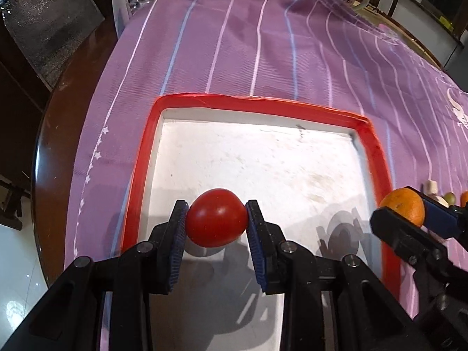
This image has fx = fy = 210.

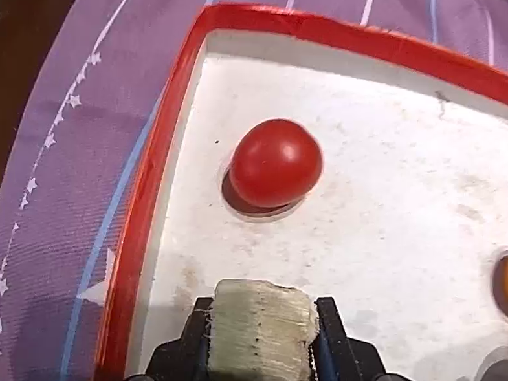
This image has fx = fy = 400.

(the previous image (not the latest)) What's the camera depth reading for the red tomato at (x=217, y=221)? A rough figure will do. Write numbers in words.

ten centimetres

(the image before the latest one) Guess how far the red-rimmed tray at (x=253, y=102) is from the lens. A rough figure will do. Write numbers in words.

seventeen centimetres

